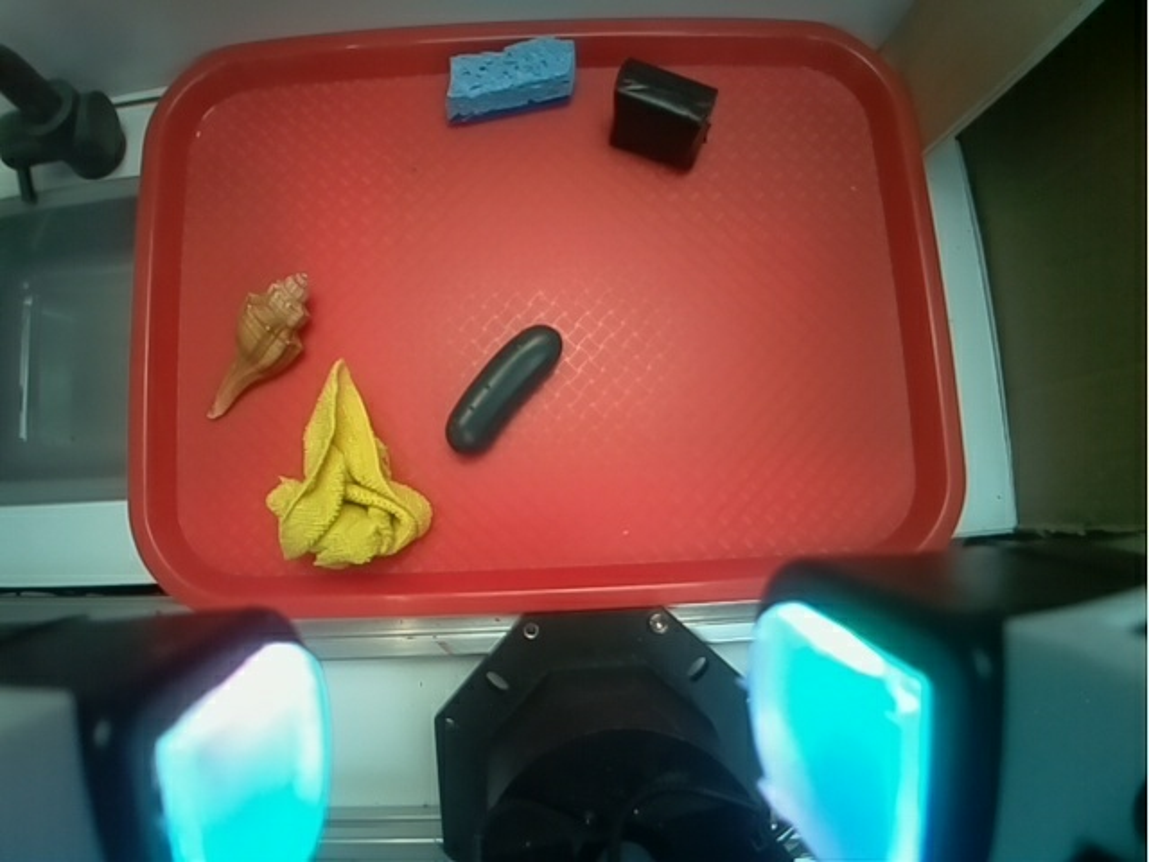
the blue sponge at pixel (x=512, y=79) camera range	11.3 inches
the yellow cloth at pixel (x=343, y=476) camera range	10.4 inches
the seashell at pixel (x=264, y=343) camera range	11.0 inches
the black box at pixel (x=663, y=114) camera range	10.6 inches
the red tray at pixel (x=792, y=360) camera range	11.7 inches
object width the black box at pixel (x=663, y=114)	1.8 inches
